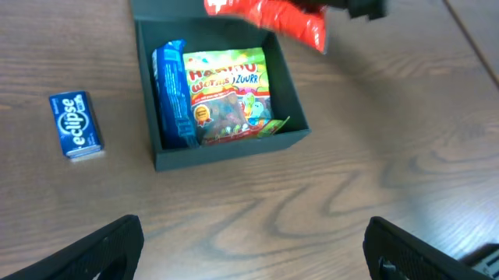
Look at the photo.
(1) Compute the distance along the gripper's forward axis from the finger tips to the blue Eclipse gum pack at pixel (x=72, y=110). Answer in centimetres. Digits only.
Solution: 22
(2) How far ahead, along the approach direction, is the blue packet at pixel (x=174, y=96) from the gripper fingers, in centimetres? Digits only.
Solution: 25
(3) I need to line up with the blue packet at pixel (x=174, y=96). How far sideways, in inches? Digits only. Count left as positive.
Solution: 4
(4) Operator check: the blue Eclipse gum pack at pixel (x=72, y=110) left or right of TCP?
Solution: left
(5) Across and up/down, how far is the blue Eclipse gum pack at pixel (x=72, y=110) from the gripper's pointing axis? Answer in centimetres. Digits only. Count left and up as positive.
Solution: [22, -3]
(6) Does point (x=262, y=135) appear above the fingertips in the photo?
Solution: yes
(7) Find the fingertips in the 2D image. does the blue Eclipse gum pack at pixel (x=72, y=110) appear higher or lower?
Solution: higher
